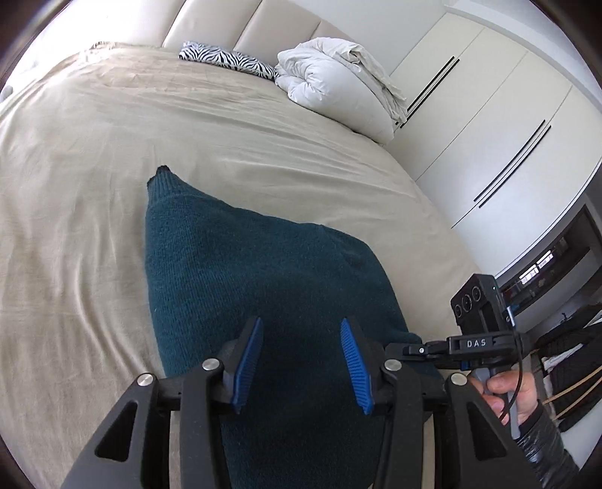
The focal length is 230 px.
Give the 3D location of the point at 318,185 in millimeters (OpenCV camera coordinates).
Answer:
(28, -125, 374)

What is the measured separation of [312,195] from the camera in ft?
1.121

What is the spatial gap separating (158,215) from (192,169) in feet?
0.420

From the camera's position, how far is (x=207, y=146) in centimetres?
28.0

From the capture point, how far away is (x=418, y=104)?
52.48 inches

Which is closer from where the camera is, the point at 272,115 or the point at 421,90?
the point at 272,115

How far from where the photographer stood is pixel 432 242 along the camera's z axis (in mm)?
551

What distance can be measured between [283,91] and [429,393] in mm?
1174

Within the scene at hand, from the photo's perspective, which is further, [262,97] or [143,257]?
[262,97]

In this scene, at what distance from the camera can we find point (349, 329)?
0.330 ft

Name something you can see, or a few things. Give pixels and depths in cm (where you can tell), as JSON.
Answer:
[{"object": "bundled white duvet", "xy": [338, 90], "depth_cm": 72.7}, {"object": "beige bed cover", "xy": [93, 157]}, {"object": "zebra-print pillow", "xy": [229, 60]}, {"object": "dark teal sweater", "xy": [241, 278]}]

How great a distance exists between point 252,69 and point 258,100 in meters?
0.542

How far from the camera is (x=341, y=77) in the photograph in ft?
2.308

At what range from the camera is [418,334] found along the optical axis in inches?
10.72

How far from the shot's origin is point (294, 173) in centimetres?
35.4

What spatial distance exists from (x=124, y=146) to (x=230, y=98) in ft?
1.401

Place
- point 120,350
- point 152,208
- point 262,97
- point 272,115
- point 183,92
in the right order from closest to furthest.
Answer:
point 120,350 < point 152,208 < point 183,92 < point 272,115 < point 262,97

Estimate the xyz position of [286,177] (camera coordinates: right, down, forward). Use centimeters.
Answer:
(-2.4, -12.4, 33.4)
